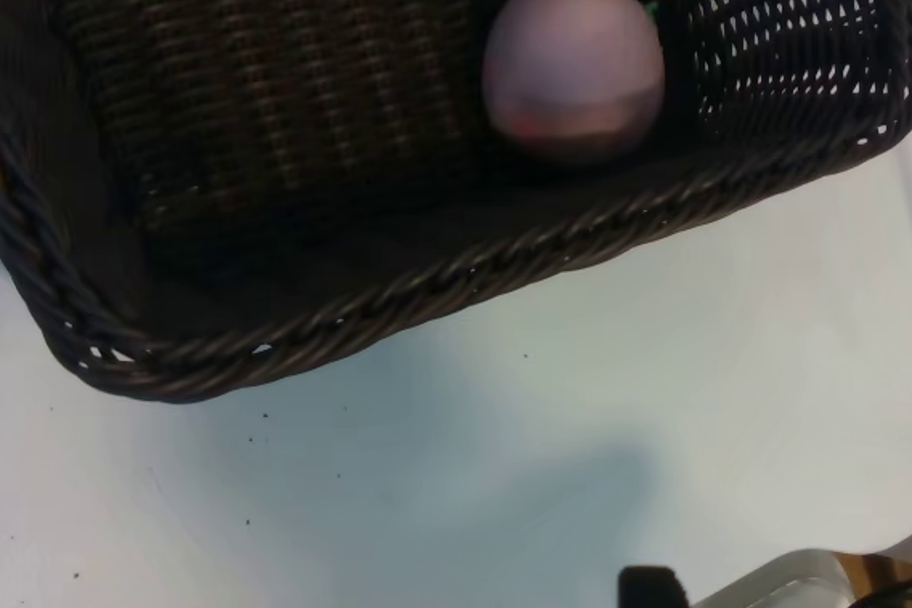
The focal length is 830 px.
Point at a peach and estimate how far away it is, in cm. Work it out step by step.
Position in the image: (574, 69)
Edges: (482, 71), (663, 71)
Apparent span = 663 − 482 = 181 px
Physical span ≈ 6.9 cm
Distance from the camera = focal length × physical span / apparent span = 830 × 6.9 / 181 = 31.6 cm
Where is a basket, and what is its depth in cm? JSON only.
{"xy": [399, 294], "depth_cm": 24.2}
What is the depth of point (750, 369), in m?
0.395
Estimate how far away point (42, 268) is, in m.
0.213
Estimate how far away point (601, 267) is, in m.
0.365
